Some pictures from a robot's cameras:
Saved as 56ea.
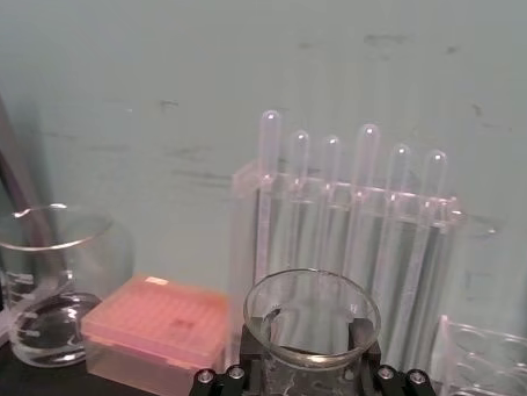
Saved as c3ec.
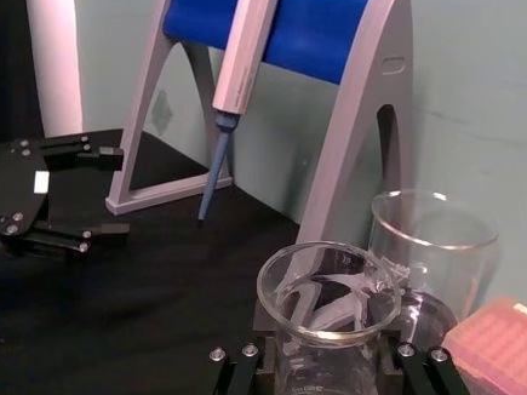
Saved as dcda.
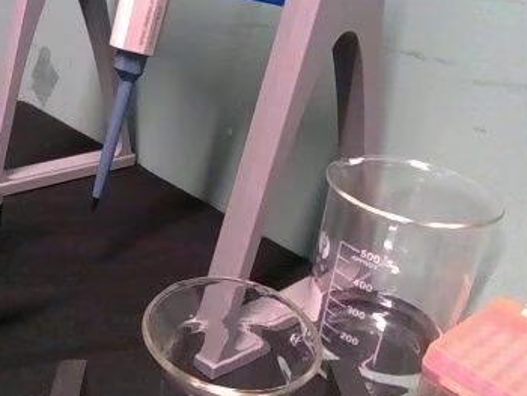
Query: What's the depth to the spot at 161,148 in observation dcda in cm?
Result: 58.8
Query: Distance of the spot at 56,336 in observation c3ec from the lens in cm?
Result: 38.1
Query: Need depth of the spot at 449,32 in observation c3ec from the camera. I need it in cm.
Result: 37.0
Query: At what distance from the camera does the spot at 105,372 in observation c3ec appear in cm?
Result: 35.2
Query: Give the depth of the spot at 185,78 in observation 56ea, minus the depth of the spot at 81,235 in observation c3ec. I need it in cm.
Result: 6.8
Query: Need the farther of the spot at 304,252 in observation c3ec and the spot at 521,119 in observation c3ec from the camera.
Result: spot at 521,119 in observation c3ec
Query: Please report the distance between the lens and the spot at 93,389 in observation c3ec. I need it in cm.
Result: 33.8
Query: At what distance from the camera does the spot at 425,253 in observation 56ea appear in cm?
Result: 36.1
